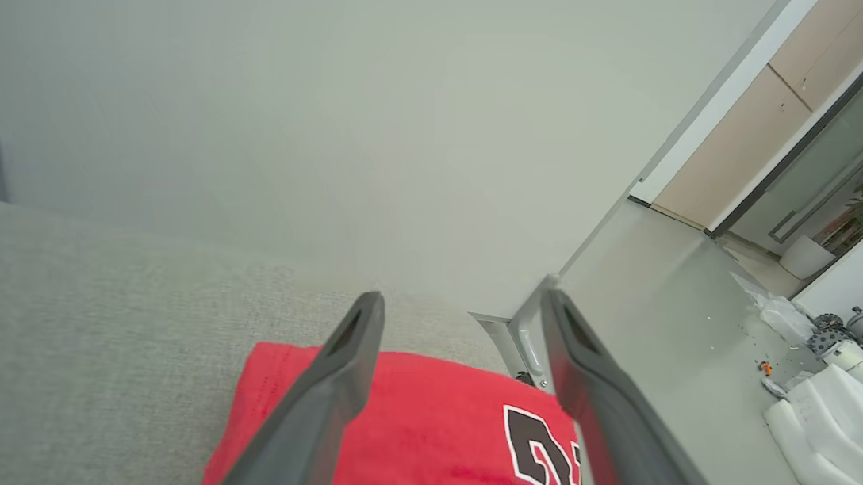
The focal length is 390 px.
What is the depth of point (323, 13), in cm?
48.0
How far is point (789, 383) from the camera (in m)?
1.945
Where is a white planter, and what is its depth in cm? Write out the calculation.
Position in the image: (804, 257)
Opposite edges: (794, 275), (819, 244)
Span in pixels = √((819 − 794)² + (275 − 244)²) = 40 px
True span ≈ 32.4 cm
Depth = focal length × true span ÷ span in pixels = 390 × 32.4 ÷ 40 = 315.9 cm
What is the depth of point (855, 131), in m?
2.791
